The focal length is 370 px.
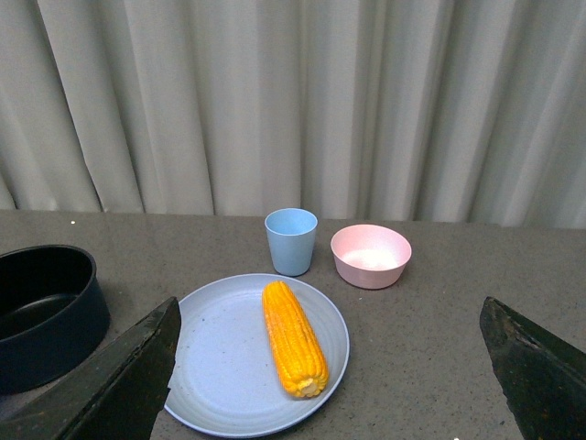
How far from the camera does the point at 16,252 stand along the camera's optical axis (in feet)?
1.530

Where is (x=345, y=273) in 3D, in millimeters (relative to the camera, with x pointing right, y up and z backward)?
(76, -71, -532)

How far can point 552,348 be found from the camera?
0.253 ft

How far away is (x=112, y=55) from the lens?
59.7 cm

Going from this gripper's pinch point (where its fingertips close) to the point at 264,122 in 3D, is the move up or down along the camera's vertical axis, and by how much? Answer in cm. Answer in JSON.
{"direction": "up", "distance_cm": 19.6}

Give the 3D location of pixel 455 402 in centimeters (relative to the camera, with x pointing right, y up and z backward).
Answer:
(16.8, -18.4, -37.4)

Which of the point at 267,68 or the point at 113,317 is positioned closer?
the point at 113,317

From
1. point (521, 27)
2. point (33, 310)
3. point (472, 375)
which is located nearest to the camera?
point (472, 375)

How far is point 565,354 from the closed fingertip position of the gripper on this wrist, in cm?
5.5

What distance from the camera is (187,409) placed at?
0.361 metres

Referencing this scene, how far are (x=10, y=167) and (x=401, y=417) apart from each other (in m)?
0.812

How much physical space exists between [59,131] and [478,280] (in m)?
0.751

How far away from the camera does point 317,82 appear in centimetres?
61.2

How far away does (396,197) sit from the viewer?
70.2 cm

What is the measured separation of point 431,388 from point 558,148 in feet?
1.651

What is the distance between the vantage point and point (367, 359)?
42.2 cm

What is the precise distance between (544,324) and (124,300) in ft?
1.866

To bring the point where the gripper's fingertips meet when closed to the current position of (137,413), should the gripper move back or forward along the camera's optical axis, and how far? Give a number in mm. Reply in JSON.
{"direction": "back", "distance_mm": 22}

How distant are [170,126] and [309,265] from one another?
33.5cm

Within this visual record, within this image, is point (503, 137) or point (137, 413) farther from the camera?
point (503, 137)

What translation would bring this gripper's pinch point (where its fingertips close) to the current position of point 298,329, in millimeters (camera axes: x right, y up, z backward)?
(-2, -92, -298)

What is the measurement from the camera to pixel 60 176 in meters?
0.698

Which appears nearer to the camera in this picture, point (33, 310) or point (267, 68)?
point (33, 310)

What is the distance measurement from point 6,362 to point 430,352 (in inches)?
17.94

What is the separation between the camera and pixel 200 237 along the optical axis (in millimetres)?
654

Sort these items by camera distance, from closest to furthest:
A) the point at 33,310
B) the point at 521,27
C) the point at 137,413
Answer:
the point at 137,413 < the point at 33,310 < the point at 521,27

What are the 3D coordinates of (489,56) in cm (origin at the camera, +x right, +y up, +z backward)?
(30.2, 26.0, -55.7)
